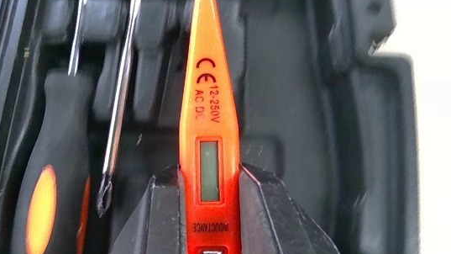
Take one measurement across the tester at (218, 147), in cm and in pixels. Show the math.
True size ≈ 1.6 cm
Endpoints: (180, 148), (239, 147)
Apparent size = sqrt((239 - 180)^2 + (148 - 147)^2) = 59 px
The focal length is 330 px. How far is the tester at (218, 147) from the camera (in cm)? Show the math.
Depth = focal length * true size / apparent size = 330 * 1.6 / 59 = 8.9 cm
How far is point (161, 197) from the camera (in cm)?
8.0
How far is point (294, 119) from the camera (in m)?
0.13
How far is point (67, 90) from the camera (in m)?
0.12
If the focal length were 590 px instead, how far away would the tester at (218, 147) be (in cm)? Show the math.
Depth = focal length * true size / apparent size = 590 * 1.6 / 59 = 16.0 cm
